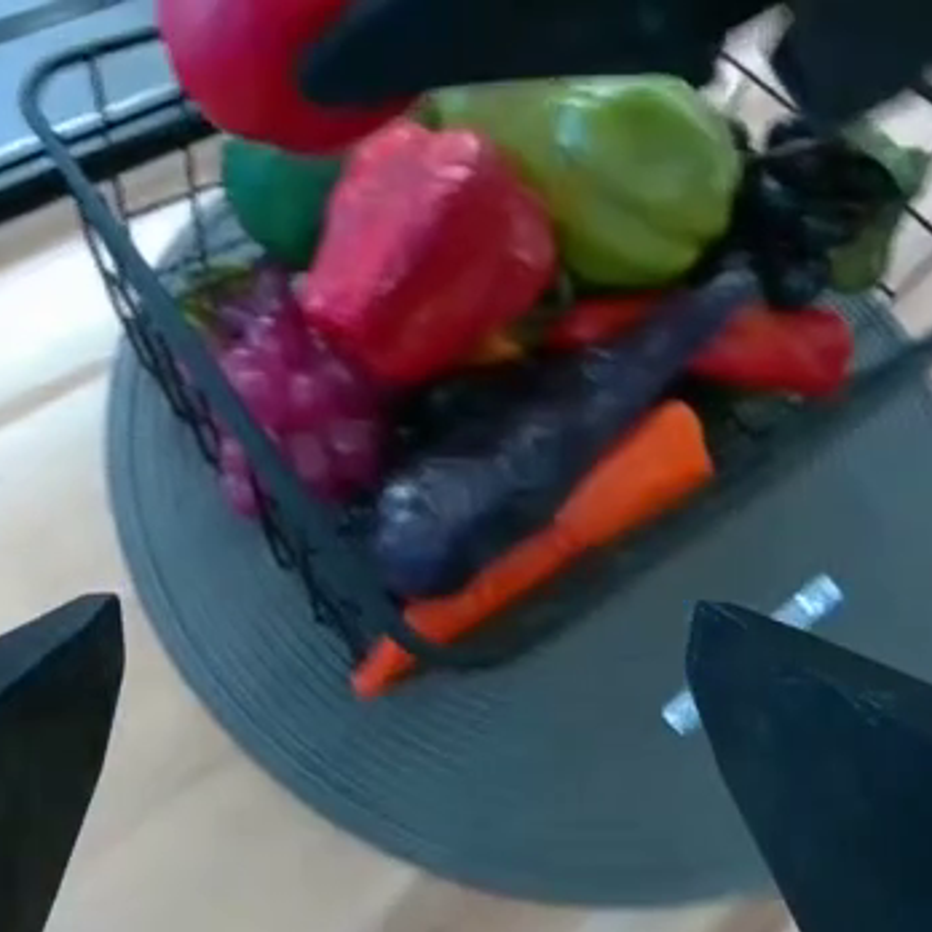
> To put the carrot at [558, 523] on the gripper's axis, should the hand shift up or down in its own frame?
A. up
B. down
B
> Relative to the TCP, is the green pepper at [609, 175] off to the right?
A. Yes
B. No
A
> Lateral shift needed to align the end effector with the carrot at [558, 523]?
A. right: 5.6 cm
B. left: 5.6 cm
A
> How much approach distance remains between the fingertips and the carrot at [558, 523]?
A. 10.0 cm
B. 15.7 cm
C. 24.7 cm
B
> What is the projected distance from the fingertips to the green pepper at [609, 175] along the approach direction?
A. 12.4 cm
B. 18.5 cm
B
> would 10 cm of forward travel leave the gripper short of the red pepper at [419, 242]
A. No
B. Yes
B
